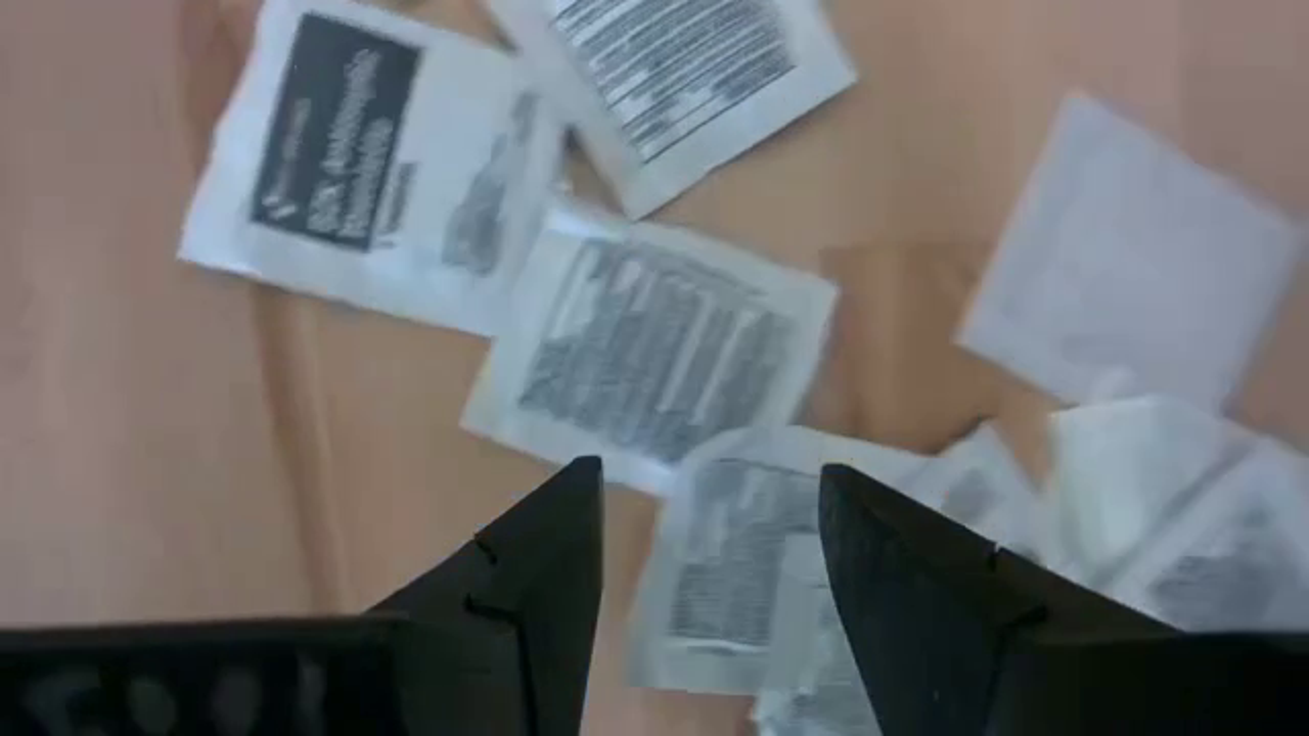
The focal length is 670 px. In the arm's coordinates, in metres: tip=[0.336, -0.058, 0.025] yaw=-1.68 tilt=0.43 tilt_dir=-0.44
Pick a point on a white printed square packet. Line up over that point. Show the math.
White printed square packet: pixel (655, 352)
Spot straight below the gripper: (700, 478)
Offset right in the picture ≈ -0.010 m
Offset up in the picture ≈ 0.024 m
Picture right, in the arm's axes = (cos(yaw), sin(yaw)) = (cos(-1.68), sin(-1.68)) = (-0.109, -0.994)
Picture up, in the arm's axes = (-sin(yaw), cos(yaw)) = (0.994, -0.109)
Move = offset right × picture right + offset up × picture up = -0.010 × (-0.109, -0.994) + 0.024 × (0.994, -0.109) = (0.025, 0.007) m
New position = tip + move = (0.336, -0.058) + (0.025, 0.007) = (0.361, -0.051) m
Length of the move = √(0.025² + 0.007²) = 0.026 m
Lined up already (within 0.02 m)? 0.026 ≥ 0.02, so no
